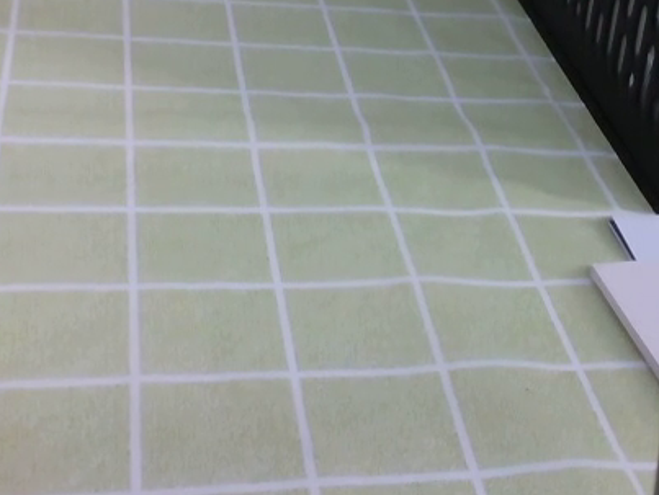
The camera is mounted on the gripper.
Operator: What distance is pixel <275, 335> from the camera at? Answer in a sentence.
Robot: Pixel <275, 335> is at a depth of 33.3 centimetres.
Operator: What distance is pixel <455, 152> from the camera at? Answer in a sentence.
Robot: Pixel <455, 152> is at a depth of 43.2 centimetres.
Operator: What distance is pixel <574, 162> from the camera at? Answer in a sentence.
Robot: Pixel <574, 162> is at a depth of 44.0 centimetres.
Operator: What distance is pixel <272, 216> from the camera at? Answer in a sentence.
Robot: Pixel <272, 216> is at a depth of 38.1 centimetres.
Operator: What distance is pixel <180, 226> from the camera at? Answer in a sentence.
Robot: Pixel <180, 226> is at a depth of 36.9 centimetres.
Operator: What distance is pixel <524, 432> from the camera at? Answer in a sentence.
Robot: Pixel <524, 432> is at a depth of 31.6 centimetres.
